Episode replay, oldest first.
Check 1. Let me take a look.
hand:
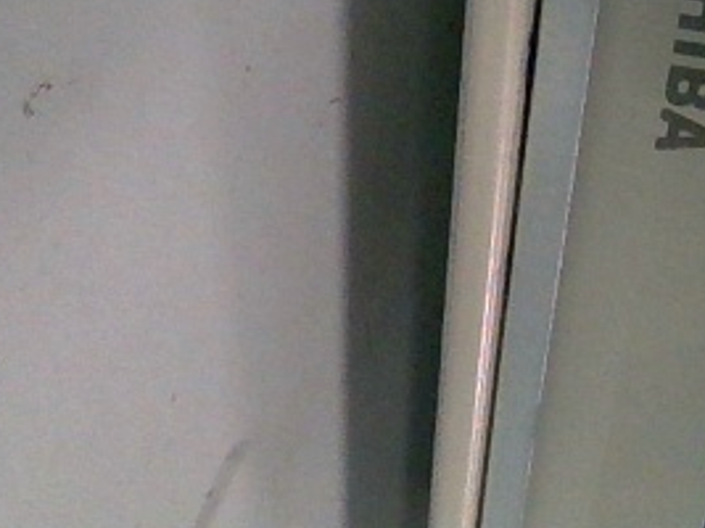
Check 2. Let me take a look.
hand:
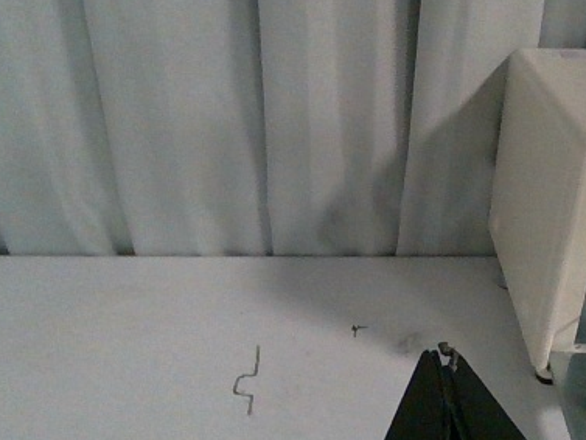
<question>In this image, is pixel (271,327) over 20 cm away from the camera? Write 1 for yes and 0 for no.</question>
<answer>1</answer>
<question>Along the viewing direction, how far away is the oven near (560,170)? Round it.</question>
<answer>Depth: 36 cm.</answer>
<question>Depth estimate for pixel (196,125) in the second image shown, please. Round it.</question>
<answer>It's roughly 52 cm from the lens.</answer>
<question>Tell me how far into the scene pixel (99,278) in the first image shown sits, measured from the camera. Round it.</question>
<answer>Approximately 11 cm.</answer>
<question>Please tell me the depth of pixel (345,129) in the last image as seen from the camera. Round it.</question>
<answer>It's roughly 52 cm from the lens.</answer>
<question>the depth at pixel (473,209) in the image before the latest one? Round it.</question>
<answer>14 cm from the camera.</answer>
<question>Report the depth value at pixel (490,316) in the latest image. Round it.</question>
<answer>Around 50 cm.</answer>
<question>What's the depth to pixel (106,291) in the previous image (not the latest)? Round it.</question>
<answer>Pixel (106,291) in the previous image (not the latest) sits about 12 cm away.</answer>
